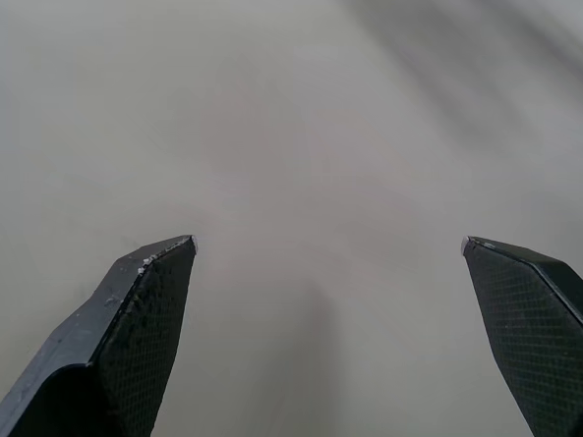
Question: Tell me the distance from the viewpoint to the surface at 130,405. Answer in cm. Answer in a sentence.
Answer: From the viewpoint of this photo, the surface at 130,405 is 6 centimeters away.

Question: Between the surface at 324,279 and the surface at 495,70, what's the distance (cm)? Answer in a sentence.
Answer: The surface at 495,70 lies at a distance from the surface at 324,279 of about 18 centimeters.

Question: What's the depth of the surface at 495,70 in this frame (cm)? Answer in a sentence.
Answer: The estimated depth of the surface at 495,70 from the camera is 22 centimeters.

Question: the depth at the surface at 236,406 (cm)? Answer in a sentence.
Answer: The estimated depth of the surface at 236,406 from the camera is 9 centimeters.

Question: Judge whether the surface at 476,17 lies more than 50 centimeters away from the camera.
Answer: No

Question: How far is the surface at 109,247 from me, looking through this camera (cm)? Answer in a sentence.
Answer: Along the camera's viewing axis, the surface at 109,247 is 10 centimeters out.

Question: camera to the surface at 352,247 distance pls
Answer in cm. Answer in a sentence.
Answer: The surface at 352,247 has a depth from the camera of 13 centimeters.

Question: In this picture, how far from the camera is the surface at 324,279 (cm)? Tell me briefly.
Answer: The depth at the surface at 324,279 is 12 centimeters.

